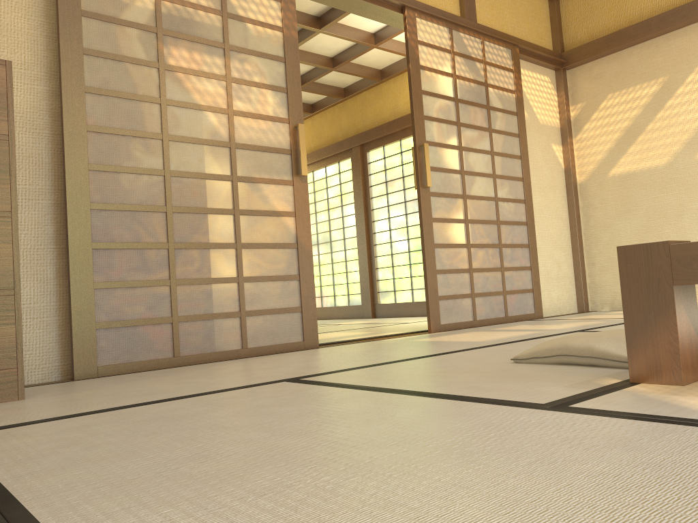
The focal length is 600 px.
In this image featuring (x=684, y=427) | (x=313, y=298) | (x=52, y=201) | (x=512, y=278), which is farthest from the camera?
(x=512, y=278)

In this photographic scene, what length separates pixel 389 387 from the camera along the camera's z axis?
1744 mm

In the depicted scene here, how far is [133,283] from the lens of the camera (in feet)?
9.27

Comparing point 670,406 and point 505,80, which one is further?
point 505,80

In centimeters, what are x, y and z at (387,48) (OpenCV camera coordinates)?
(41, -229, 647)

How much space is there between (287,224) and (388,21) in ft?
6.13

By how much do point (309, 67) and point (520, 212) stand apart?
3529 millimetres

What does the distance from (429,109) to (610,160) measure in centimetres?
201

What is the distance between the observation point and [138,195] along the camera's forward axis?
2880 mm

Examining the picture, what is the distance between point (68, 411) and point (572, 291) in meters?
4.63

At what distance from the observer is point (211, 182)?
3.13m

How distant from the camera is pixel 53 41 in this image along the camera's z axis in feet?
9.18

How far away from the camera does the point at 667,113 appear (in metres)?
4.90

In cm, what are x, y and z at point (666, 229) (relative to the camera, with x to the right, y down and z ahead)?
(258, -26, 492)

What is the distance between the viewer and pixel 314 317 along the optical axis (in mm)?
3455

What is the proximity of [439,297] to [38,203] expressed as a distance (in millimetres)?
2526

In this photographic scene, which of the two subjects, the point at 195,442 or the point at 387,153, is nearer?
the point at 195,442

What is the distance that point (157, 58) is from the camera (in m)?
3.01

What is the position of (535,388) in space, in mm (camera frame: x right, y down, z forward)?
(480, 327, 1555)

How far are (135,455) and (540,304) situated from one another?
4.23 metres

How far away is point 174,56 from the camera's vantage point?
3.06 meters

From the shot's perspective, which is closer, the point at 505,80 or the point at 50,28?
the point at 50,28

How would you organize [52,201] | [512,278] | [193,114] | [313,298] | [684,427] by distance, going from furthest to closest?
[512,278] → [313,298] → [193,114] → [52,201] → [684,427]
